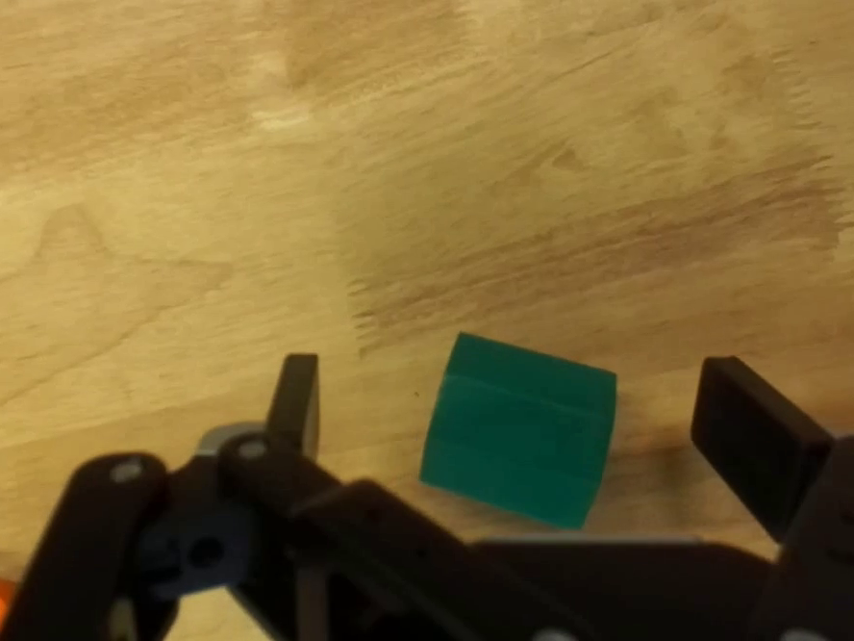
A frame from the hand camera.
Q: Edge to edge, how wide is the green block? Round it.
A: 4 centimeters
Q: Please tell me the depth of the green block as seen from the camera. Round it.
A: 15 centimeters
